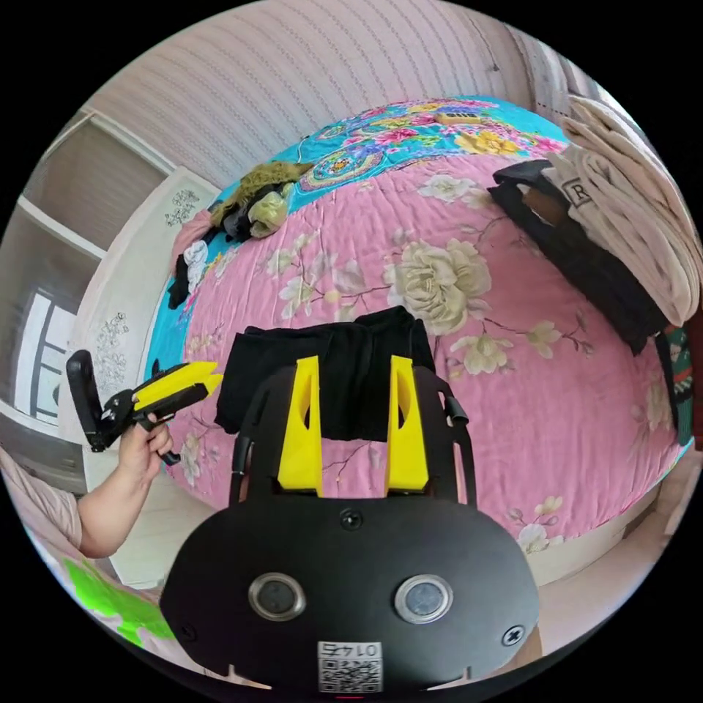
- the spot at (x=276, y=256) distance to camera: 0.492 m
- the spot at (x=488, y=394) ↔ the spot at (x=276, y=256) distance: 0.556 m
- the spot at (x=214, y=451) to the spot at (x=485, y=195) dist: 0.831 m
